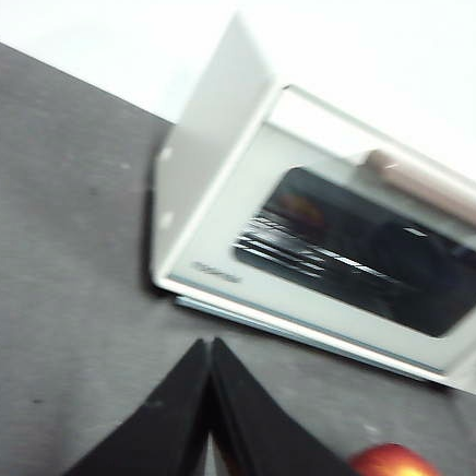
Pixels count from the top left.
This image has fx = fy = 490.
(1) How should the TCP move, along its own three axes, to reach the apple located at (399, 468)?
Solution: Move 0.11 m right, 0.17 m down and 0.13 m forward.
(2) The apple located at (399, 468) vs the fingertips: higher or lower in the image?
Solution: The apple located at (399, 468) is lower in the image.
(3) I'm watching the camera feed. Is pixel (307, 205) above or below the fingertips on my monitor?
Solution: Pixel (307, 205) appears above the fingertips in the image.
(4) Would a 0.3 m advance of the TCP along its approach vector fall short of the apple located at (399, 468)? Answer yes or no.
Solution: no
